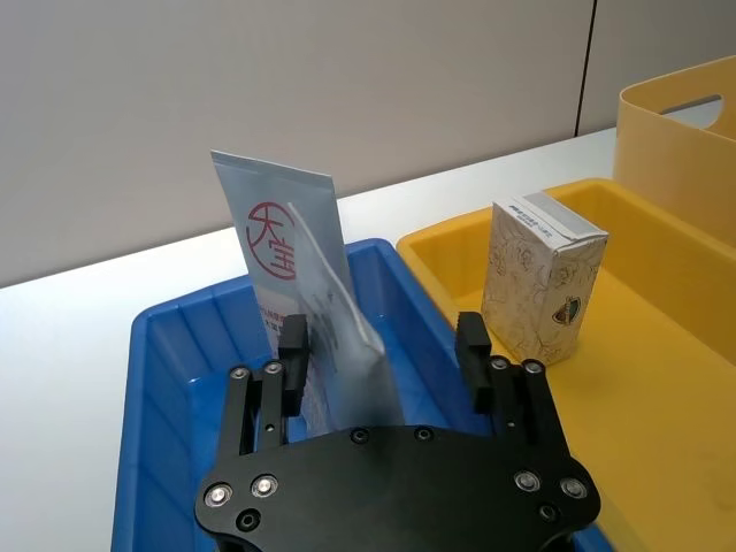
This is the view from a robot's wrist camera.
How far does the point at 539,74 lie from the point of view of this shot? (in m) roughly 0.514 m
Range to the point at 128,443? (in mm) roughly 222 mm
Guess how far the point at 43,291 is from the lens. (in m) roughly 0.424 m
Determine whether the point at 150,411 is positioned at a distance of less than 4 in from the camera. nope
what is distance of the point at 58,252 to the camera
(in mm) roughly 444 mm
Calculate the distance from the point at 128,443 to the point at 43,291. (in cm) roughly 28.5 cm
